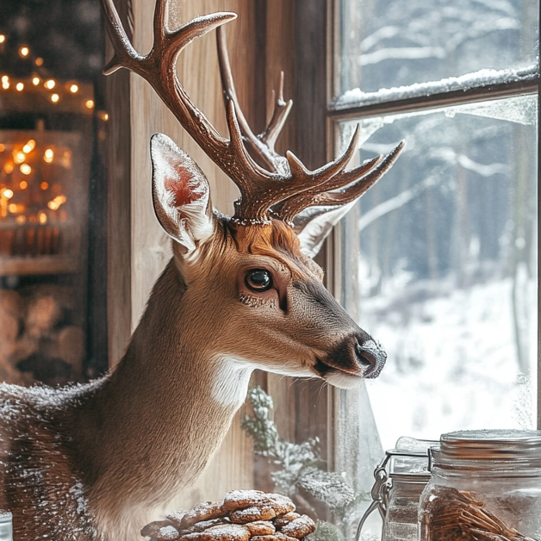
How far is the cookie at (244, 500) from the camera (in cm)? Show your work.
Endpoints: (221, 508), (268, 495)
Physical size: about 5.8 cm
Apparent size = sqrt((268 - 221)^2 + (508 - 495)^2) = 49 px
Focal length: about 1000 px
Distance = focal length * physical size / apparent size = 1000 * 5.8 / 49 = 118.4 cm
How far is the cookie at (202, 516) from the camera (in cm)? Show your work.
Endpoints: (179, 523), (221, 504)
Physical size: about 5.5 cm
Apparent size = sqrt((221 - 179)^2 + (523 - 504)^2) = 46 px
Distance = focal length * physical size / apparent size = 1000 * 5.5 / 46 = 119.6 cm
